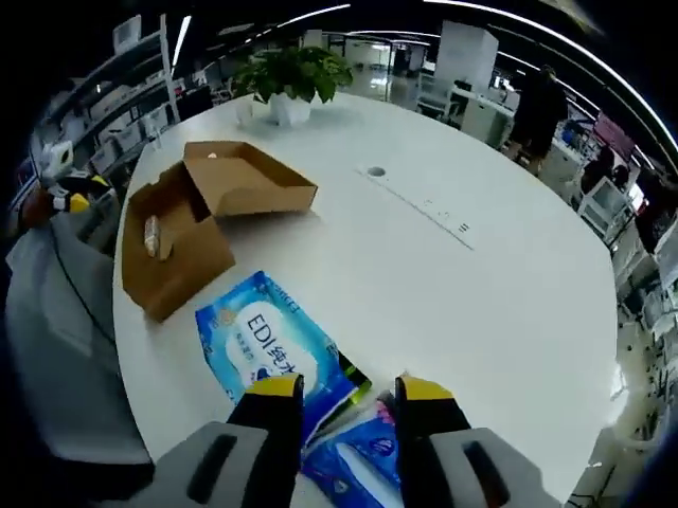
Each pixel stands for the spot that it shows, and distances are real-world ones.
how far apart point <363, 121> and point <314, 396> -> 80.3 cm
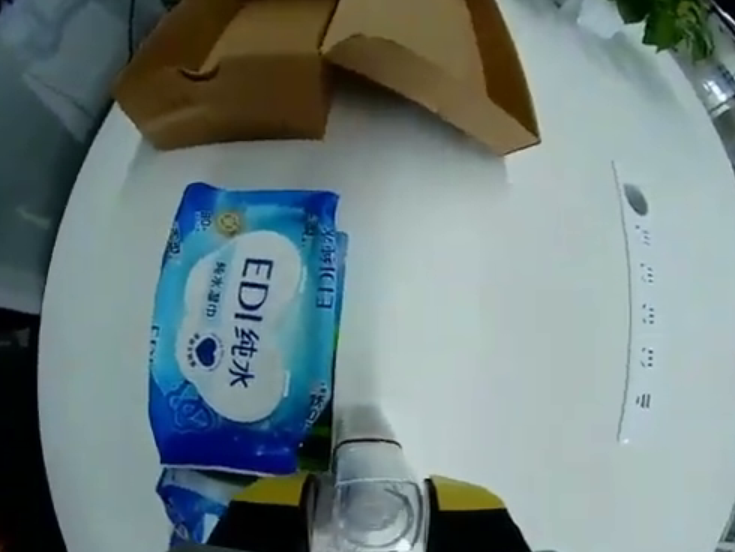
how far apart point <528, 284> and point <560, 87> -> 27.0 cm
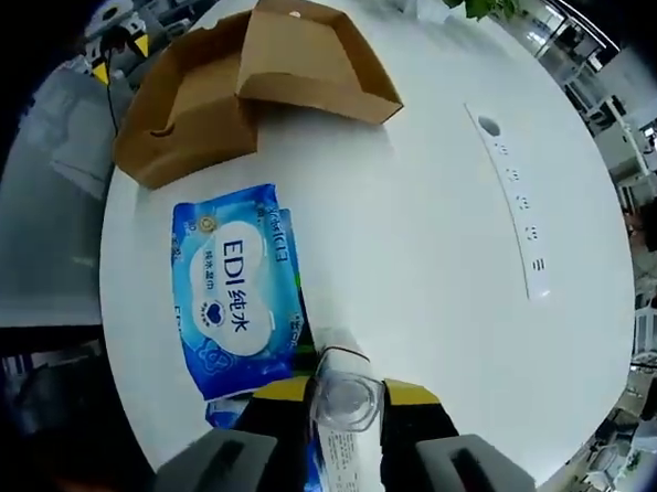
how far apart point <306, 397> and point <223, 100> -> 21.6 cm
